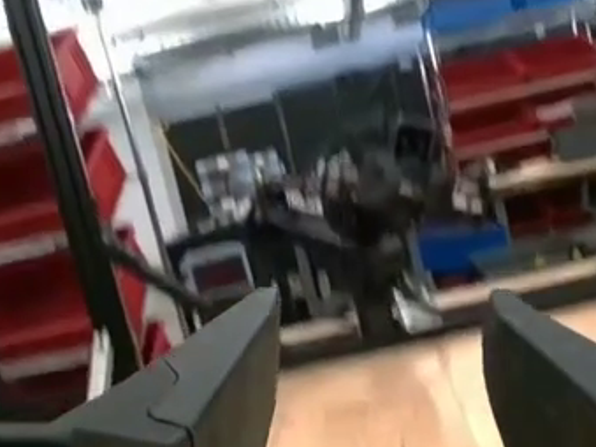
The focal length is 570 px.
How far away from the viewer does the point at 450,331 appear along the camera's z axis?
76.1cm

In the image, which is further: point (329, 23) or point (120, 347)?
point (329, 23)

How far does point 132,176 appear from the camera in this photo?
227.4 cm

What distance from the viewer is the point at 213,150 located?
4362 millimetres

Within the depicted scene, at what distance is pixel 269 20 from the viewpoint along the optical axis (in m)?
4.215

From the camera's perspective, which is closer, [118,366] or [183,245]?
[118,366]

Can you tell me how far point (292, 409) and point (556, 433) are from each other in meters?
0.621

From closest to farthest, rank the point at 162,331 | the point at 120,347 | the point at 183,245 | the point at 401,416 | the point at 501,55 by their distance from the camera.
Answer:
1. the point at 401,416
2. the point at 120,347
3. the point at 162,331
4. the point at 183,245
5. the point at 501,55

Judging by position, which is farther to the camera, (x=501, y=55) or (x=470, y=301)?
(x=501, y=55)

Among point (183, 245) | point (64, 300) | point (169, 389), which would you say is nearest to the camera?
point (169, 389)

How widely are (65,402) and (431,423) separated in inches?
21.87

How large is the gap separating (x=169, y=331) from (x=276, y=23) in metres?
2.764

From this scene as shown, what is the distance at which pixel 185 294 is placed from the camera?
0.792 m

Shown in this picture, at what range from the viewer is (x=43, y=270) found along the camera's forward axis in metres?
1.830

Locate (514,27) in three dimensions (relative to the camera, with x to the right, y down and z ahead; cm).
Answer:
(150.5, -136.3, 383.5)

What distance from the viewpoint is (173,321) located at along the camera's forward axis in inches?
92.60

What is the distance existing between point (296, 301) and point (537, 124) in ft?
6.921

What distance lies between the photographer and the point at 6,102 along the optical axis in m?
1.654

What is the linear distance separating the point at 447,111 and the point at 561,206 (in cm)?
101.2

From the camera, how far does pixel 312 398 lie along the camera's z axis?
68.1cm

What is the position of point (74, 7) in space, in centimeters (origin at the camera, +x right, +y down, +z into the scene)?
(-168.4, -163.1, 434.1)

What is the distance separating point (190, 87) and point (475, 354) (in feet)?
13.085

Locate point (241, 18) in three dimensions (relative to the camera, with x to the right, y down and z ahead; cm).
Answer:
(-41.5, -152.8, 423.0)
